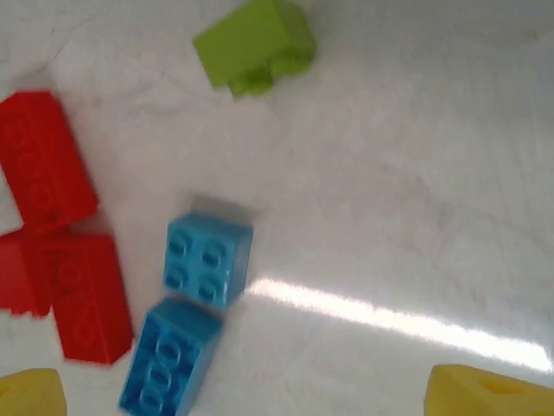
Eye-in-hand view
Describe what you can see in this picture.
Several red, blue and green toy building bricks lie scattered on a pale, shiny surface, with yellow gripper tips at the bottom corners.
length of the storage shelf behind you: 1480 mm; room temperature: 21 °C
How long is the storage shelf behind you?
1480 mm
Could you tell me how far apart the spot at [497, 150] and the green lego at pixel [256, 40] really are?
3.5 inches.
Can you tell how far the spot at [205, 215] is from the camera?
8.3 inches.
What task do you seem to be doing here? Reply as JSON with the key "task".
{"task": "probably picking up or sorting toy building bricks"}
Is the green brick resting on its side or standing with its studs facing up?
It is resting on its side.
